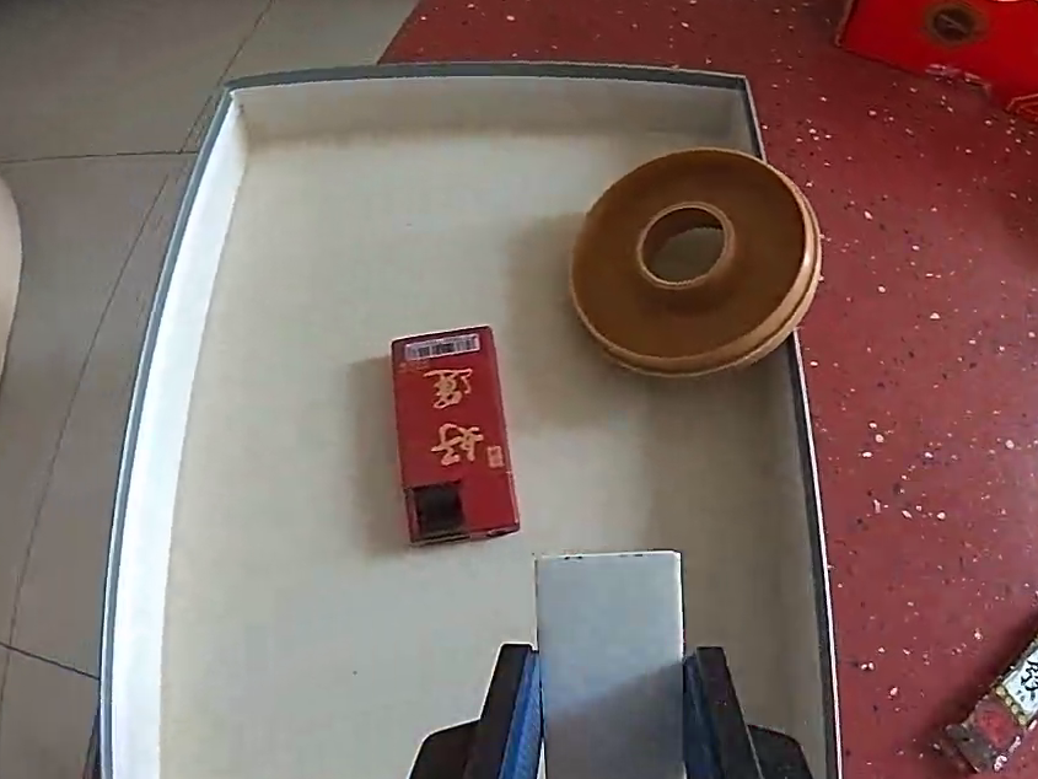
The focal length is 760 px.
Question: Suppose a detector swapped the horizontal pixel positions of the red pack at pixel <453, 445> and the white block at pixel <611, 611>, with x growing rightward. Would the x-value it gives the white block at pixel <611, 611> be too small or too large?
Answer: Too small

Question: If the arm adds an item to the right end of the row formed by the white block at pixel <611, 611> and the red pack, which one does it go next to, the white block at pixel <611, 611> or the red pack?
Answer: The white block

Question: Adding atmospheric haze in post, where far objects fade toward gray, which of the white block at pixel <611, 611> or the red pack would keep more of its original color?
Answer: The white block

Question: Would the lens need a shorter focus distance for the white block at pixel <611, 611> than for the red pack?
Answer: Yes

